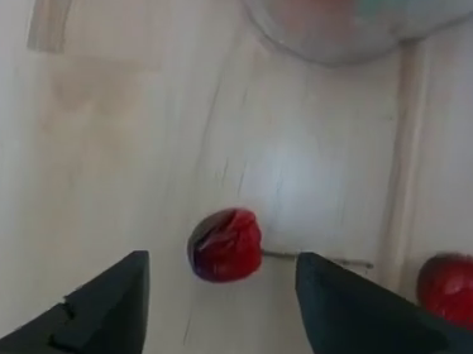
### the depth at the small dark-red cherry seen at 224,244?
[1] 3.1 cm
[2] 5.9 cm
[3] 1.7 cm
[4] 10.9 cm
[4] 10.9 cm

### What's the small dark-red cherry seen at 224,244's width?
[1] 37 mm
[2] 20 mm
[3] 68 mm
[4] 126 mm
[2] 20 mm

